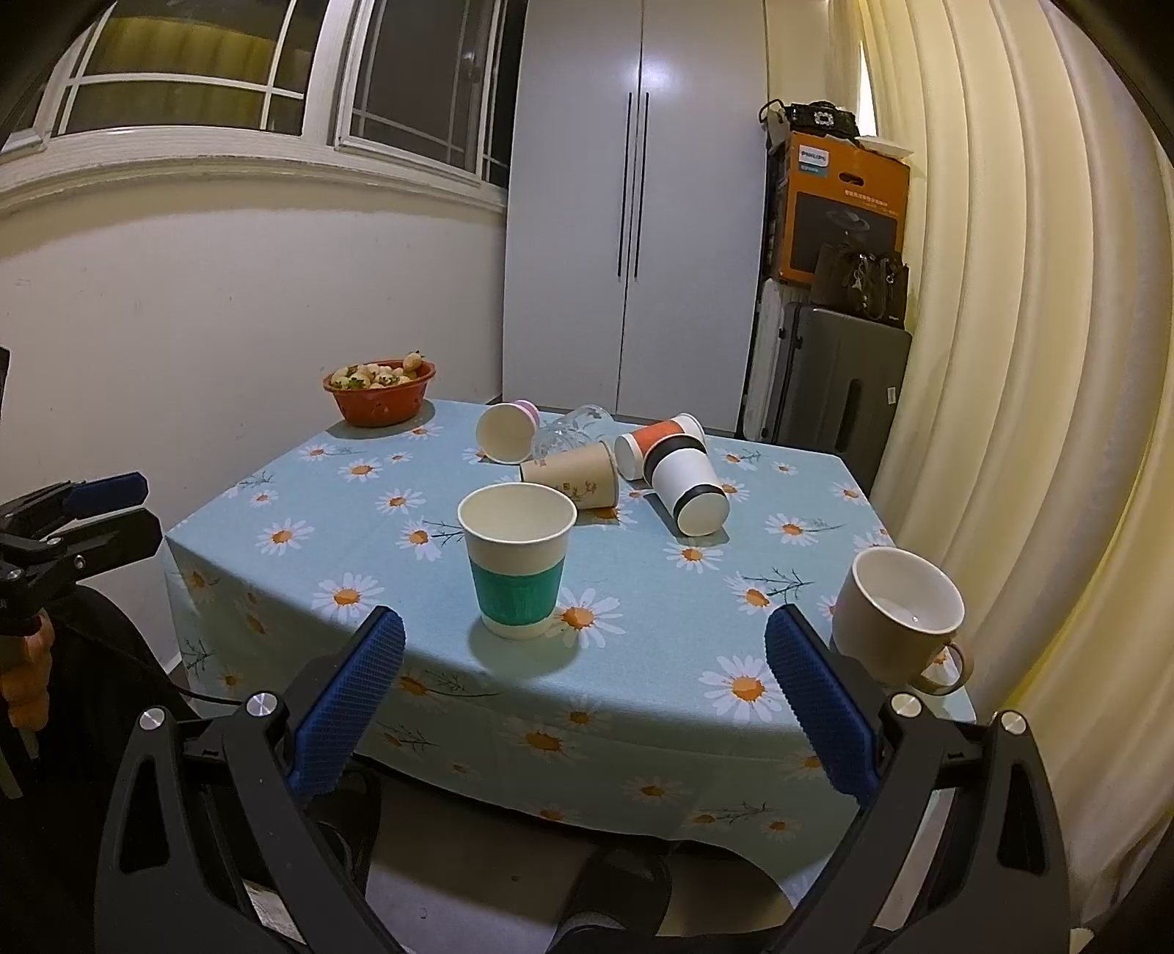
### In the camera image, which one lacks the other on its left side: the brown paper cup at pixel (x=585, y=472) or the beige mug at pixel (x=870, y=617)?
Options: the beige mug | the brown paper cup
the brown paper cup

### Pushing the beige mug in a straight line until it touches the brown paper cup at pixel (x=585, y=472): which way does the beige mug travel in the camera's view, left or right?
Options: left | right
left

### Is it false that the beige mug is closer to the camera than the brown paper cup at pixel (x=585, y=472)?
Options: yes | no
no

